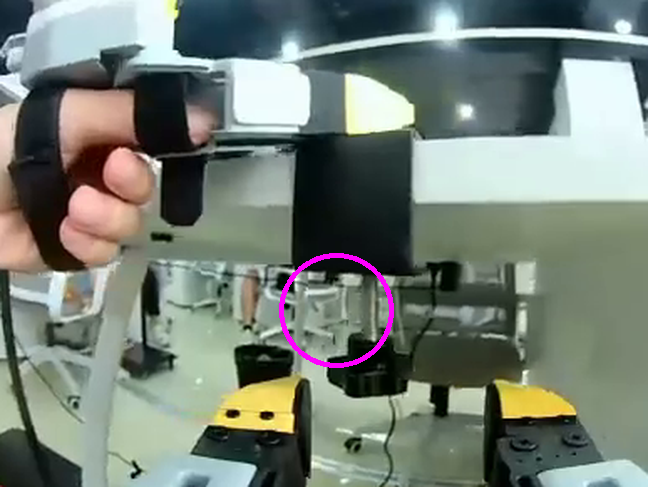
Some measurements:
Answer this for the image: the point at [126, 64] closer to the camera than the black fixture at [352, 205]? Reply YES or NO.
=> YES
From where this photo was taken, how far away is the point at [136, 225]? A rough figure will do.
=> Around 5 inches.
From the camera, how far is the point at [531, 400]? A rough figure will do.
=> Approximately 3 inches.
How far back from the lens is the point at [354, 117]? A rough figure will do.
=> Maybe 5 inches.
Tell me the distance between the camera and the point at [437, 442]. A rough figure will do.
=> I'd estimate 42 inches.
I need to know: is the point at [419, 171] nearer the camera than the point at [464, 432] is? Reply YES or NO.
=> YES
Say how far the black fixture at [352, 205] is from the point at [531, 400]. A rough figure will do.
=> They're about 4 inches apart.
